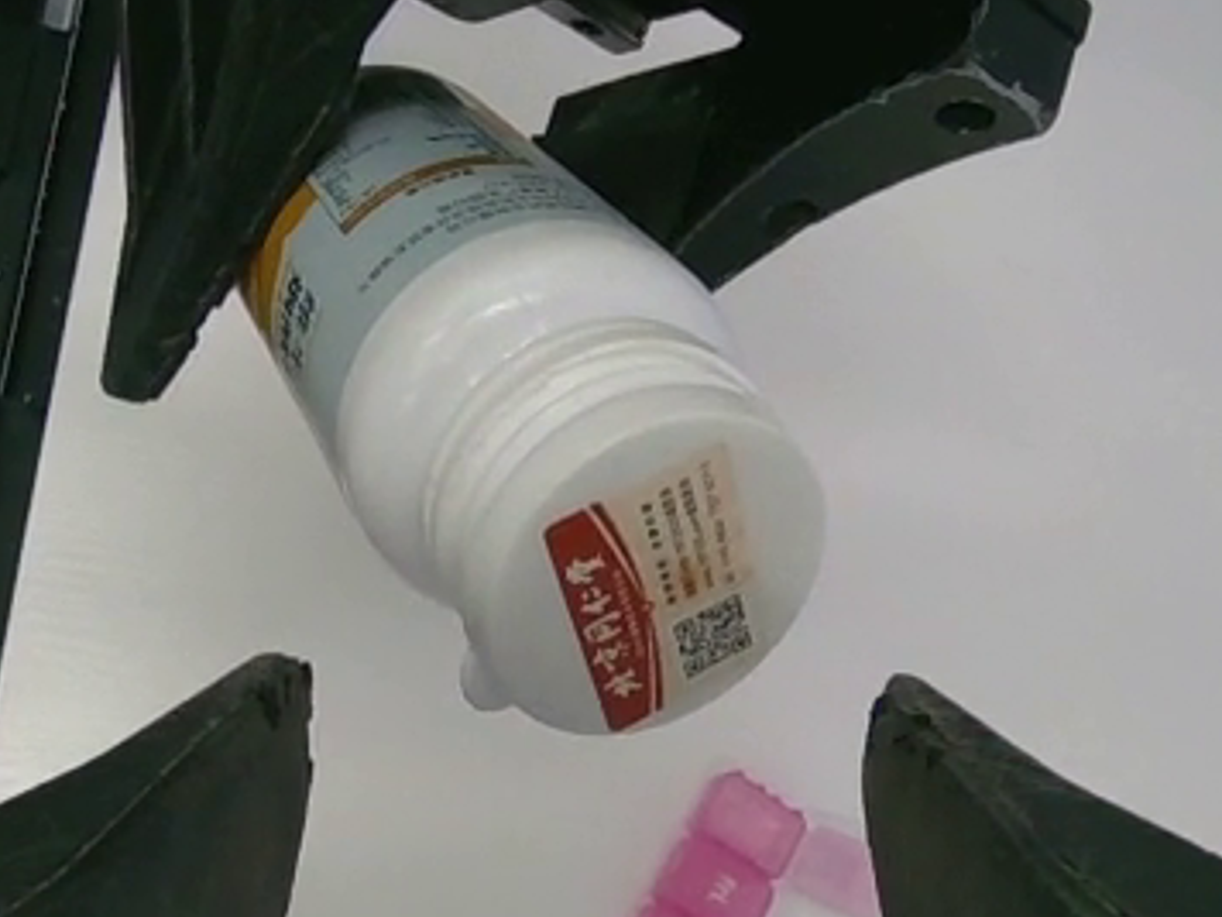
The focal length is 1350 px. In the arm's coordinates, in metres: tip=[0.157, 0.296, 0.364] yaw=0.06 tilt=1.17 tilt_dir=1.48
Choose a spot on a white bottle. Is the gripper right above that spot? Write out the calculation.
White bottle: pixel (550, 441)
Spot straight below the gripper: (580, 696)
Offset right in the image: about -0.011 m
Offset up in the image: about 0.022 m
Image right, in the arm's axes = (cos(yaw), sin(yaw)) = (cos(0.06), sin(0.06)) = (0.998, 0.060)
Image up, in the arm's axes = (-sin(yaw), cos(yaw)) = (-0.060, 0.998)
Move = offset right * image right + offset up * image up = -0.011 * (0.998, 0.060) + 0.022 * (-0.060, 0.998) = (-0.012, 0.021) m
Target = tip + move = (0.157, 0.296) + (-0.012, 0.021) = (0.145, 0.317) m
Length of the move = sqrt((-0.012)^2 + 0.021^2) = 0.024 m
Lined up (within 0.02 m)? 0.024 >= 0.02, so no
